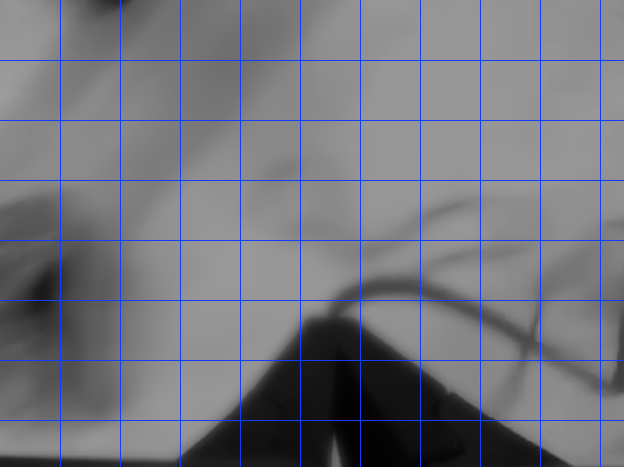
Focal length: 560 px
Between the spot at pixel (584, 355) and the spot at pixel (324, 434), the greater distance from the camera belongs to the spot at pixel (584, 355).
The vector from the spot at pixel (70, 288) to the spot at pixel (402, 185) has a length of 20.2 cm.
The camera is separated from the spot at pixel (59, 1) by 37.2 cm.
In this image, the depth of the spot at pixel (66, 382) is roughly 31.6 cm.
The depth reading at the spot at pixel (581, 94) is 29.7 cm.
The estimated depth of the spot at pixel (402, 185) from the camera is 30.6 cm.
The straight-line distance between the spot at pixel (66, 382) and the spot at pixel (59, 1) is 25.5 cm.
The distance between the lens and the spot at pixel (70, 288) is 32.5 cm.
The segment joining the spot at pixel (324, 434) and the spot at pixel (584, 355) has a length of 24.9 cm.
